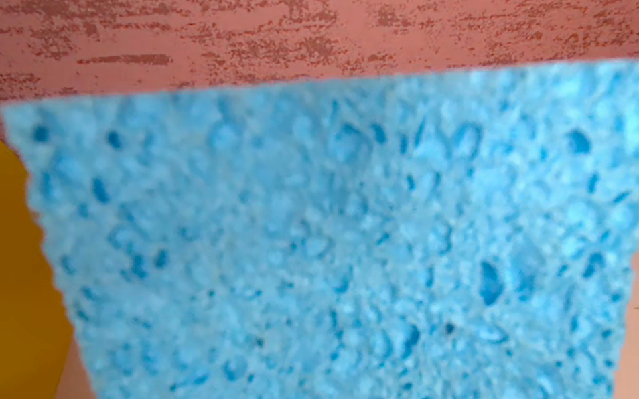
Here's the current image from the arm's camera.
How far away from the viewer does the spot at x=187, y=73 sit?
385 mm.

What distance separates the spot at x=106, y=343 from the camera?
62 mm.

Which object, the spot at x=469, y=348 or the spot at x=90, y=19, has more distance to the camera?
The spot at x=90, y=19.

